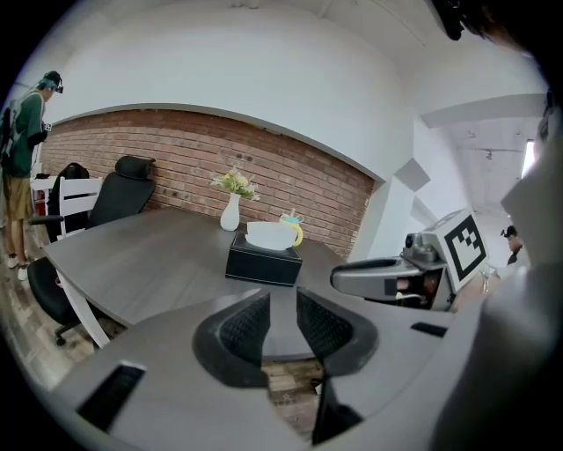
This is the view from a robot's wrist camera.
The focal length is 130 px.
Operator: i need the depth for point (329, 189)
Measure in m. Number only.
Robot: 1.000
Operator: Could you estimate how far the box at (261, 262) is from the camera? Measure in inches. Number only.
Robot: 13.8
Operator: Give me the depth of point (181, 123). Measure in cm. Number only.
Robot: 66.2
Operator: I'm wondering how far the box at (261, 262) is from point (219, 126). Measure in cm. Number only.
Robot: 94.4
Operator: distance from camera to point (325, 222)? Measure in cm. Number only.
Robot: 105.9
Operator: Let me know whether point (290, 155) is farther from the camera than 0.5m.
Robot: yes
